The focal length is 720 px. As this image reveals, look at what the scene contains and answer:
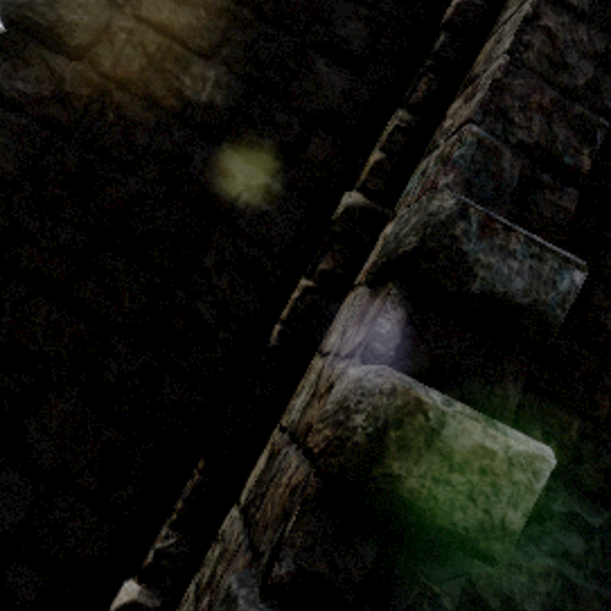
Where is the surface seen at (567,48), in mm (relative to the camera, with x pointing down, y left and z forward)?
(-1462, -1483, 3992)

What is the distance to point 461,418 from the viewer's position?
9.03ft

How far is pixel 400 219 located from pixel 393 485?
1.59 m

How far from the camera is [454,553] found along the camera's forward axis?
2.98 metres

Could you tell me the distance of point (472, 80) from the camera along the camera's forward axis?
4431 millimetres

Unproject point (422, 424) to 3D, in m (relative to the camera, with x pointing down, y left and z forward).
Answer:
(0.43, -0.43, 2.72)

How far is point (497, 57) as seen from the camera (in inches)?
159

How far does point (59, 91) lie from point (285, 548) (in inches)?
132

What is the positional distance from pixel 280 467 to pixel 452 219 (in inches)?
57.1

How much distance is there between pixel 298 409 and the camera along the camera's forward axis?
158 inches

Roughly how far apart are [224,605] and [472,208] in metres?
1.98

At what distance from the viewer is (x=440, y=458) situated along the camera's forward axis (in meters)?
2.73

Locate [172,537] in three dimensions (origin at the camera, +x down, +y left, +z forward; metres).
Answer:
(1.33, 0.77, 4.29)

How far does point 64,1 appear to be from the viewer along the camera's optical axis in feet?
15.0

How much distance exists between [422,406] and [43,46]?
3.55 metres

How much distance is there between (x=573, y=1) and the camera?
4.04m

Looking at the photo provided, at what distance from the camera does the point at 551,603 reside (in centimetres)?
495
